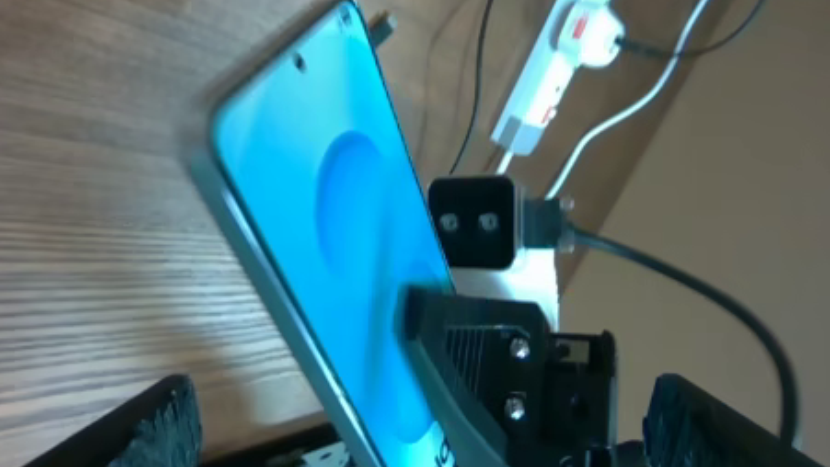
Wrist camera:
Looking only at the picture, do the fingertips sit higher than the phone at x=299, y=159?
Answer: No
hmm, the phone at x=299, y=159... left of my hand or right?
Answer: Left
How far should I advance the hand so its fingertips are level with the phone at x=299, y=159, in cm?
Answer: Approx. 4 centimetres
